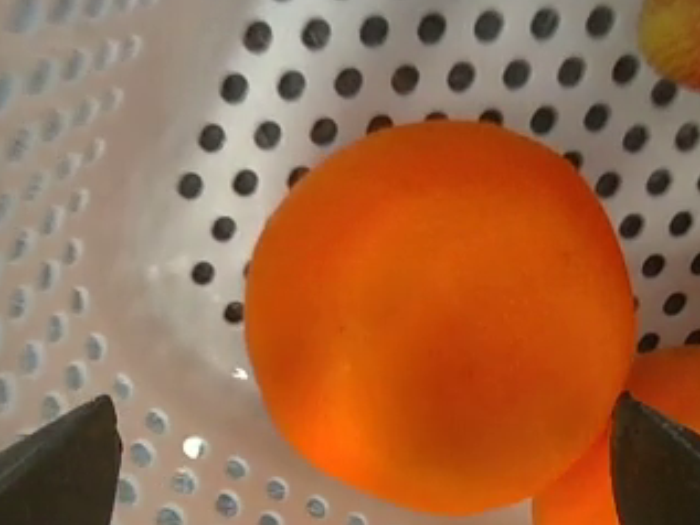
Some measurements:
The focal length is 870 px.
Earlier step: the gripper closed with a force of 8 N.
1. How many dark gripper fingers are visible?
Two fingers
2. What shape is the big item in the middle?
It is roundish and slightly squarish.
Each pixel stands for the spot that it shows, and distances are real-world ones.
3. How far is it from the point at (482, 27) over to the point at (219, 457)? Roughly is fine.
11 centimetres
4. Q: distance between the orange round fruit at (440, 312) and the point at (659, 159)? Roughly is fine.
9 centimetres
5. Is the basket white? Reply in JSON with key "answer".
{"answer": "yes"}
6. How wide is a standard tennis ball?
A standard tennis ball is about 6.7 cm in diameter.
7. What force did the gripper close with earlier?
The gripper closed with a force of 8 N.
